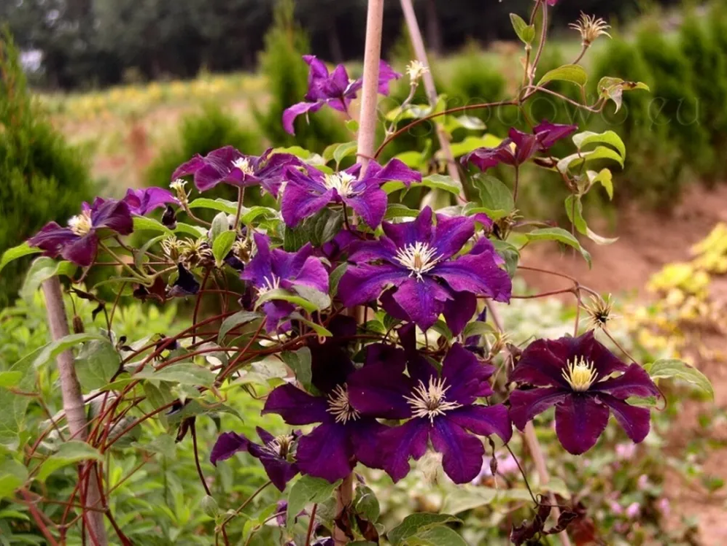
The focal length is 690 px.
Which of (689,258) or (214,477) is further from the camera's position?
(689,258)

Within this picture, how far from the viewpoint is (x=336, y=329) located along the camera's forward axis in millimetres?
669

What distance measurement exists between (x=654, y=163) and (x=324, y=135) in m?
2.26

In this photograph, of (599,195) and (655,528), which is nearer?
(655,528)

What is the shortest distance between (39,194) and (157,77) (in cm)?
1602

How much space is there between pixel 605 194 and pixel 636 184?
0.33 metres

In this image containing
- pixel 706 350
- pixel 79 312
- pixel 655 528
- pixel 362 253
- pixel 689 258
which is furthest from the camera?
pixel 689 258

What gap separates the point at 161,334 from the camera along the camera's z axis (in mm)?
683

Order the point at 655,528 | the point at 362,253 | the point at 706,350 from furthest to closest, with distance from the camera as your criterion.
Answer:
the point at 706,350
the point at 655,528
the point at 362,253

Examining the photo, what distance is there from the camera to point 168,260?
71 centimetres

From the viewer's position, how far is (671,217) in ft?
14.8

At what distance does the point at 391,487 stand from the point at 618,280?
240 cm

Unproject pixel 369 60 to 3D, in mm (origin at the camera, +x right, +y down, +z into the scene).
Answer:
(7, -251, 810)

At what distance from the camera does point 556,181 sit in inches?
167

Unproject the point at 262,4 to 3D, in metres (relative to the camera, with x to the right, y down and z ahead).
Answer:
(-2.47, -6.54, 16.70)

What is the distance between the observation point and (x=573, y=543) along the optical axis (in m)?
1.56

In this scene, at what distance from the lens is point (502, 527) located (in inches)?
71.5

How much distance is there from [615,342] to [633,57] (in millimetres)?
3949

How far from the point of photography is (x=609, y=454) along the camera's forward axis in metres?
2.10

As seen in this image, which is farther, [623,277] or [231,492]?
[623,277]

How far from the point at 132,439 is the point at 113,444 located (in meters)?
0.02

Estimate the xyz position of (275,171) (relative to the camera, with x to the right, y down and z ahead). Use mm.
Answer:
(-89, -104, 702)

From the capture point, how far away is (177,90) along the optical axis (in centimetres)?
1121
